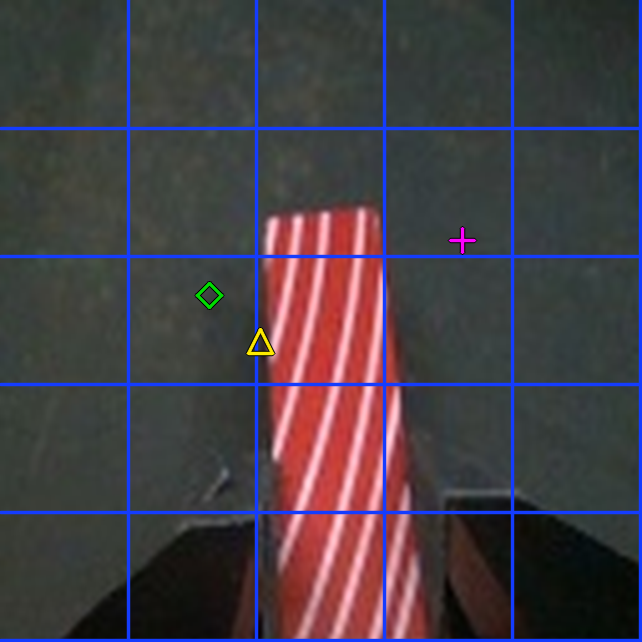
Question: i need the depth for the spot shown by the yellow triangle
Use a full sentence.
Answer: From where the picture was taken, the spot shown by the yellow triangle is about 213 mm away.

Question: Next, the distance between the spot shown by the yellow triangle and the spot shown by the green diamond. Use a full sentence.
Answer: The vector from the spot shown by the yellow triangle to the spot shown by the green diamond has a length of 17 mm.

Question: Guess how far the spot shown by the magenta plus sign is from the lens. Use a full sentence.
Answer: Relative to the camera, the spot shown by the magenta plus sign sits at a depth of 221 mm.

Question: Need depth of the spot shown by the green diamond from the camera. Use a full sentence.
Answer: The spot shown by the green diamond lies at roughly 215 mm from the camera.

